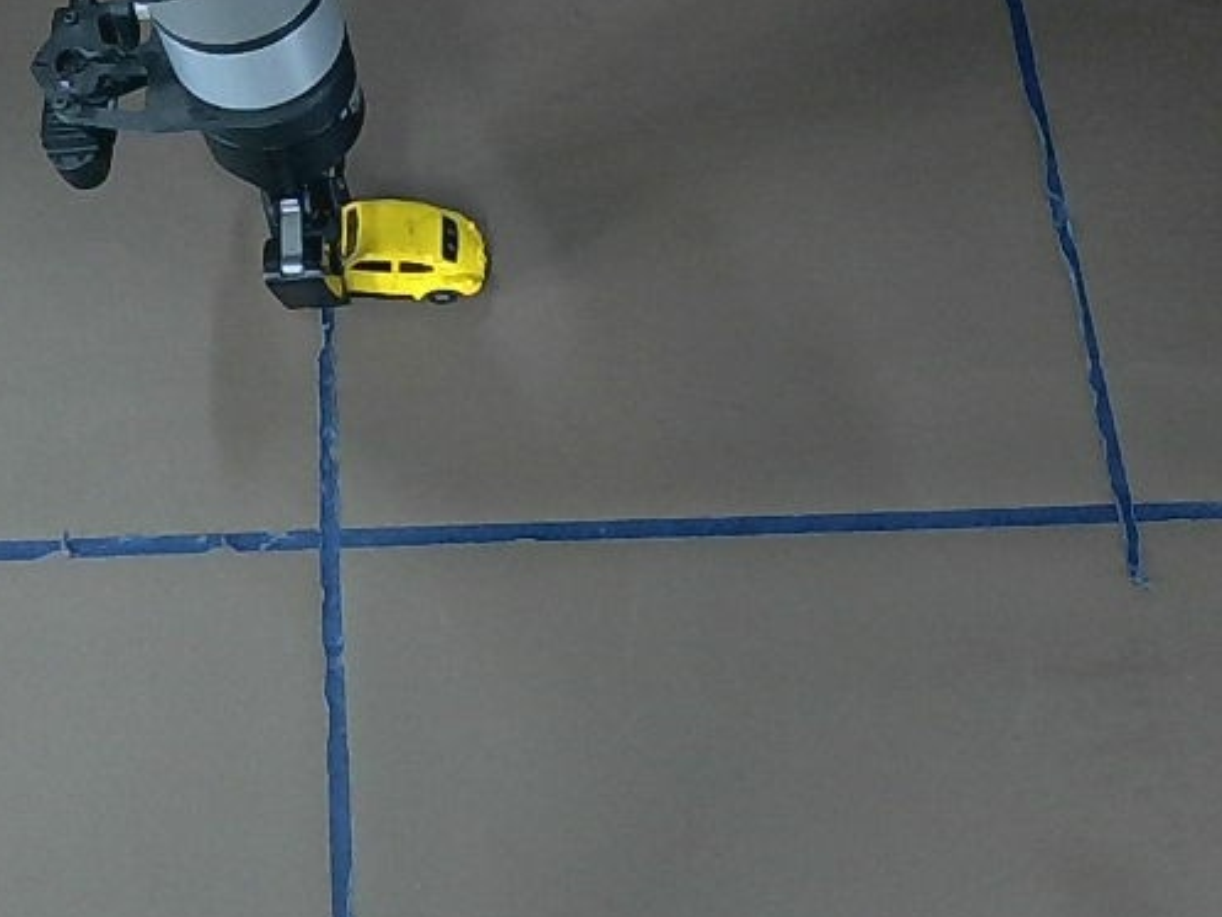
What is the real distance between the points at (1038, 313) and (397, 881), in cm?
44.3
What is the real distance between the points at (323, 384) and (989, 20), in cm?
44.2
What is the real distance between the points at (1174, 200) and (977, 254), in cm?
12.0
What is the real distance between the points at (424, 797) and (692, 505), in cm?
19.6
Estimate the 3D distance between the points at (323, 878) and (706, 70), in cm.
48.3
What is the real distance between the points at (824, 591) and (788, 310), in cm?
15.2
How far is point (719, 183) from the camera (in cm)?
92.3
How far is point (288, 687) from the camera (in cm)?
80.6
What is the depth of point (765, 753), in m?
0.801
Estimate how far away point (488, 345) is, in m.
0.881
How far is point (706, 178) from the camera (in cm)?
92.4
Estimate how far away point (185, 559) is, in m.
0.826
